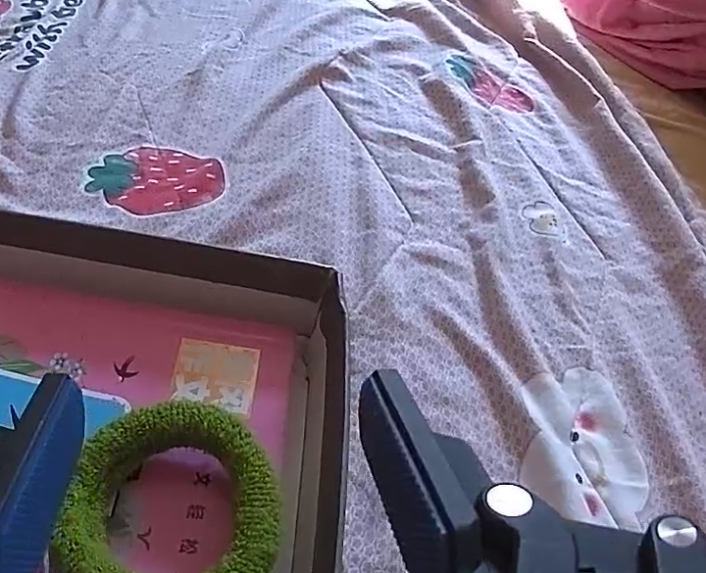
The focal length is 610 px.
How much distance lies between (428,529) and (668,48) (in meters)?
0.654

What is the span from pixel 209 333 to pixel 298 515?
8.6 centimetres

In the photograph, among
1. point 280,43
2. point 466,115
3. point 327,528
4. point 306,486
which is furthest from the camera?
point 280,43

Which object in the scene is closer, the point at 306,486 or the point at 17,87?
the point at 306,486

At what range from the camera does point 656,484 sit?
233 mm

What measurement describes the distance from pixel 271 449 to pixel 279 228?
0.124m

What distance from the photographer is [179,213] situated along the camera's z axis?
28.9cm

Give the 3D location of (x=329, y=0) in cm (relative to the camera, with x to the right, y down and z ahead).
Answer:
(-1.3, -25.3, 49.4)

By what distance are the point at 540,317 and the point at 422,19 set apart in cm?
31.7

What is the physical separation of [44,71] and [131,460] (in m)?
0.291

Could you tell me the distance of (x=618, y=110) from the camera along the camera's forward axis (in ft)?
1.450

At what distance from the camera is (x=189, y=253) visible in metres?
0.236

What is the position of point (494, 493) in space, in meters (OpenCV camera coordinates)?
(0.022, 0.031, 0.085)

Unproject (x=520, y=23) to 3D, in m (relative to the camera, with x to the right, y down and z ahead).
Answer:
(0.167, -0.239, 0.514)

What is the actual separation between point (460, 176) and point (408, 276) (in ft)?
0.315

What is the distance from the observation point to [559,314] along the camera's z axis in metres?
0.292

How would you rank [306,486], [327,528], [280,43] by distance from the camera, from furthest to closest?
[280,43] → [306,486] → [327,528]

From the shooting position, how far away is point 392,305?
27.7 centimetres

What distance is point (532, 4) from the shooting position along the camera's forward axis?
0.540 meters

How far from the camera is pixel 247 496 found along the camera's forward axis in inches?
6.86

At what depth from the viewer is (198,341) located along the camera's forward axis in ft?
0.771

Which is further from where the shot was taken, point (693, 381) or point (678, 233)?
point (678, 233)

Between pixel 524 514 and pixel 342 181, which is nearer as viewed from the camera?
pixel 524 514
